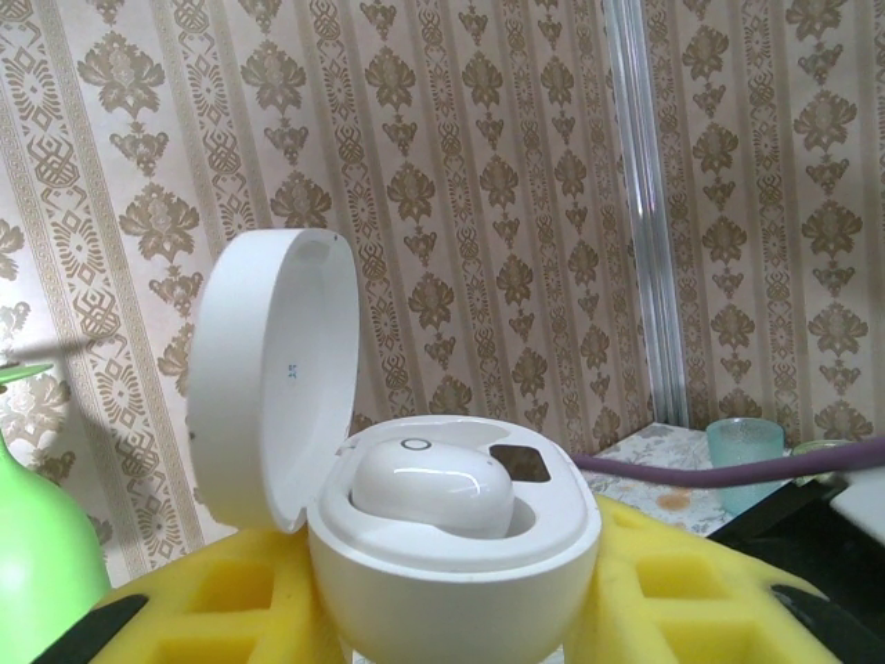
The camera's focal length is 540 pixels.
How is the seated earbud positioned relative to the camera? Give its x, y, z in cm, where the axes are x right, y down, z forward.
-0.2, 1.9, 6.4
